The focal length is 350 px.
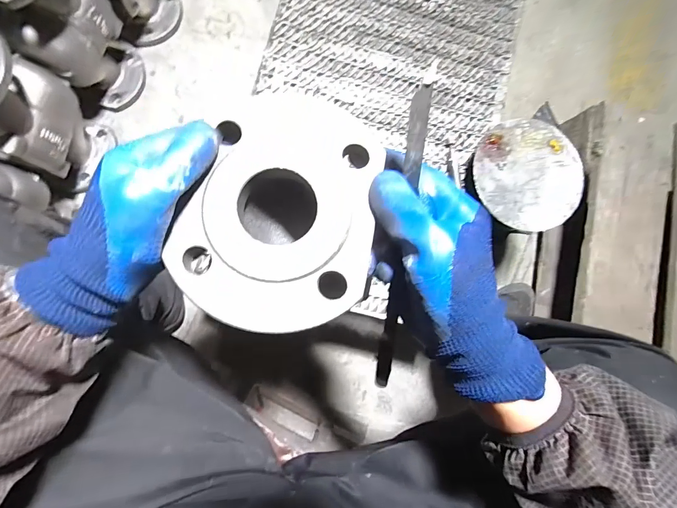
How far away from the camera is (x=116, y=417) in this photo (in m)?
0.28

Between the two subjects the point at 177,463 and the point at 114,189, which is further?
the point at 177,463

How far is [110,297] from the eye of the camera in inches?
8.49

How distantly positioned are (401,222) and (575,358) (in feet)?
0.72

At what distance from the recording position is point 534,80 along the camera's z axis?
2.577ft

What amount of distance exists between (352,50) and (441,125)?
18.4cm

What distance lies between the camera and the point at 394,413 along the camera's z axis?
0.71 m

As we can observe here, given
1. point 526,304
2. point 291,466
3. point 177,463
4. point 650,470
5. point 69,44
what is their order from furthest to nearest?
point 526,304 > point 69,44 > point 291,466 > point 177,463 > point 650,470

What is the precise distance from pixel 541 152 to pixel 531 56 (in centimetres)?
40.2

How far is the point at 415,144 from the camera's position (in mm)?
209

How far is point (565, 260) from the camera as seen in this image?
0.69 metres

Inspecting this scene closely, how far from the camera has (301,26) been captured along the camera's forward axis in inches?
21.43

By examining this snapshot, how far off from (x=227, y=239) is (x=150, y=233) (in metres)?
0.04

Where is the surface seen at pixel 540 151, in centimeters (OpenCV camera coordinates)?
(29.9, -15.2, 51.9)

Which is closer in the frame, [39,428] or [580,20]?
[39,428]

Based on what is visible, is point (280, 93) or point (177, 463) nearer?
point (177, 463)

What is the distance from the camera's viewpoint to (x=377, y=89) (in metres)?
0.55

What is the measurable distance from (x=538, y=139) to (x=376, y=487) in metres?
0.51

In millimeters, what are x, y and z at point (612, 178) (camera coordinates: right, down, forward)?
(487, -134, 623)

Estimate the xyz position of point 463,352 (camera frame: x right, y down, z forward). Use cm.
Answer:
(7.4, 5.8, 20.7)

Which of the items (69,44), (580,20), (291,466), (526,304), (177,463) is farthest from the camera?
(580,20)

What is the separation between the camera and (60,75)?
55.0 cm

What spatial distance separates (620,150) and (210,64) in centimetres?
80.4
